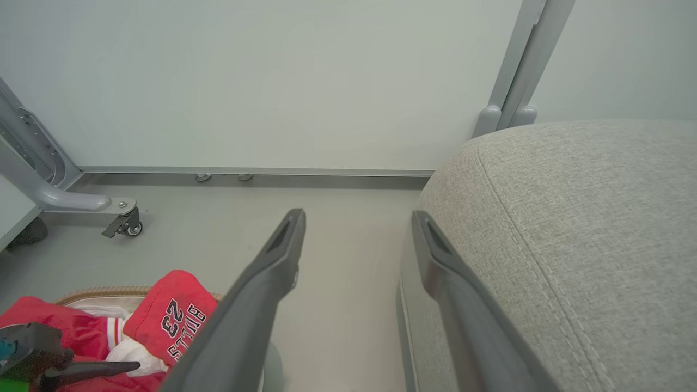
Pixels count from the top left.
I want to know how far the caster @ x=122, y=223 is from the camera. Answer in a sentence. It's 53.3cm away.
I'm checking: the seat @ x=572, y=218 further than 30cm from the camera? No.
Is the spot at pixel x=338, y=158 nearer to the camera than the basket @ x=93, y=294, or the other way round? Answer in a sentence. The basket @ x=93, y=294 is closest.
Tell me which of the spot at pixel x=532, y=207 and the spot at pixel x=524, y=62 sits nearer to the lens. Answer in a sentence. The spot at pixel x=532, y=207 is nearer the lens.
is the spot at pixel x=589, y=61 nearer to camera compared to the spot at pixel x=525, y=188 No.
